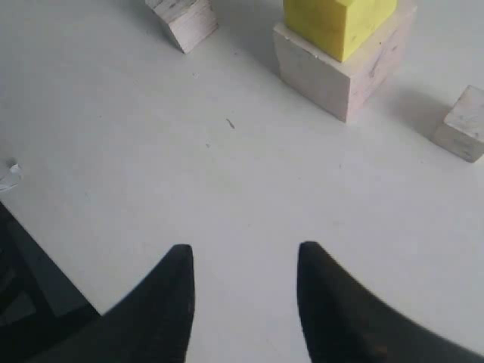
Suppose someone at the camera is told the smallest cube at [459, 134] is rightward of the yellow cube at [336, 26]. Were they told the truth?
yes
Would the left-right distance between the smallest cube at [459, 134] and the large block at [336, 86] start shrinking if the smallest cube at [459, 134] rolled toward the right of the picture?
no
If objects in the photo were listed from top to bottom, which of the large block at [336, 86] or the yellow cube at [336, 26] would come later?
the large block
If the gripper's shell got scuffed by the yellow cube at [336, 26], which side, right or left in the camera's view, would the scuff least likely be on?
left
